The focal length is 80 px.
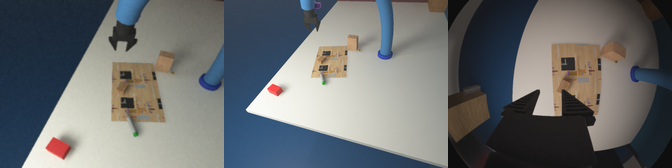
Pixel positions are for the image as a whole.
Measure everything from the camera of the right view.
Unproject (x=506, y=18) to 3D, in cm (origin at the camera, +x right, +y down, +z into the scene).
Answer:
(-97.0, -119.4, 79.4)

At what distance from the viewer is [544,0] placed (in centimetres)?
24.2

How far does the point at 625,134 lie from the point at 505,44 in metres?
1.78

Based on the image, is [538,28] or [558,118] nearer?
[558,118]

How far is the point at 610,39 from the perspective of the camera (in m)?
0.27

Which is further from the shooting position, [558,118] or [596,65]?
[596,65]

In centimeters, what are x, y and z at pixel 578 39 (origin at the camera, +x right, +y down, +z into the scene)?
(7.5, -18.5, 27.8)

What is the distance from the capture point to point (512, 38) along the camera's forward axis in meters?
0.86

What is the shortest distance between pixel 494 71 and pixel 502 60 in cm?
26.9

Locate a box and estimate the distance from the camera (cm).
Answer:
[613,51], 19.1 cm

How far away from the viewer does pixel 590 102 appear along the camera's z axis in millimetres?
314

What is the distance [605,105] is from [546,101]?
0.28 metres

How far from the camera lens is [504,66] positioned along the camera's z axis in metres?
0.93

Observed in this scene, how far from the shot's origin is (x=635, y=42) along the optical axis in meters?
0.25

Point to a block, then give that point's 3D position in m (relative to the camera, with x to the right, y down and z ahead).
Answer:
[563,86], at (0.014, 0.007, 0.285)

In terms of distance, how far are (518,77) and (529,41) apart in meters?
0.17

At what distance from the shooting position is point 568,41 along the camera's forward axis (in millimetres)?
282

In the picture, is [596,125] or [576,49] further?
[596,125]

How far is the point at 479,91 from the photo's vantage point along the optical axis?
1024mm
